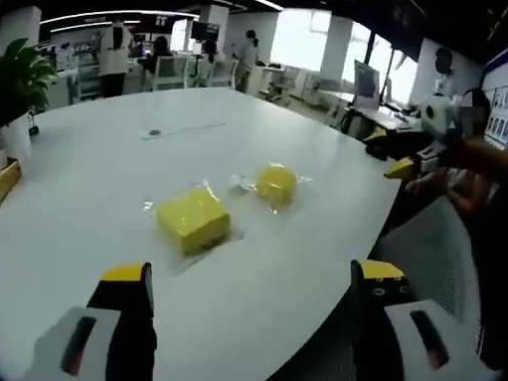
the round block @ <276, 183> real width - 79mm
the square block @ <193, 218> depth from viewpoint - 270mm
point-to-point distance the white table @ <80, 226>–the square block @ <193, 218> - 200mm
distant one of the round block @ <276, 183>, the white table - The round block
